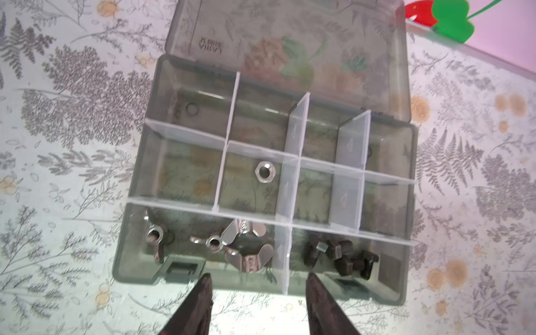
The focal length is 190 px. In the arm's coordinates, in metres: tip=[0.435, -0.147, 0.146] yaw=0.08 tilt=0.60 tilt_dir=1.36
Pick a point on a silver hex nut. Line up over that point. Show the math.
Silver hex nut: pixel (264, 172)
Spot straight below the gripper: (238, 236)
Offset right in the image ~ 0.035 m
Offset up in the image ~ 0.069 m
Image right, in the arm's axes = (cos(yaw), sin(yaw)) = (cos(0.08), sin(0.08)) = (0.997, 0.080)
Image up, in the arm's axes = (-sin(yaw), cos(yaw)) = (-0.080, 0.997)
Move = offset right * image right + offset up * image up = 0.035 * (0.997, 0.080) + 0.069 * (-0.080, 0.997) = (0.029, 0.072) m
Target = tip + move = (0.435, -0.147) + (0.029, 0.072) = (0.464, -0.075) m
Distance to move = sqrt(0.029**2 + 0.072**2) = 0.078 m
Lined up to begin with (within 0.02 m)? 0.078 >= 0.02, so no
